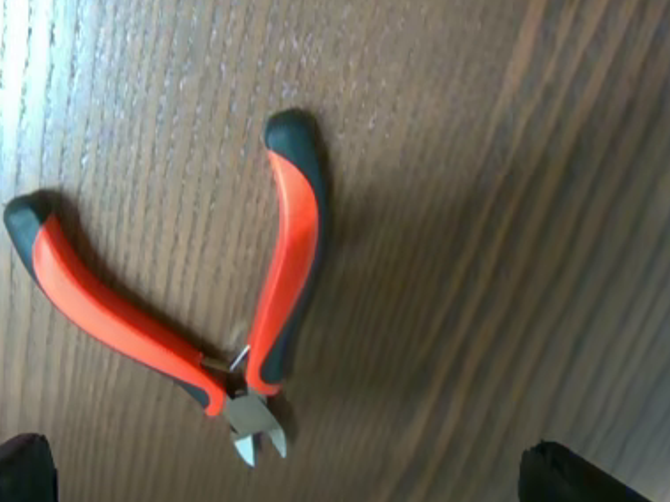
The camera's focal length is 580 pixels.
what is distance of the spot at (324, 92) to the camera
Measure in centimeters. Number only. 15.5
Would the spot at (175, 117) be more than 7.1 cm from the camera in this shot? Yes.
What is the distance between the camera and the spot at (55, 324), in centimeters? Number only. 16.5
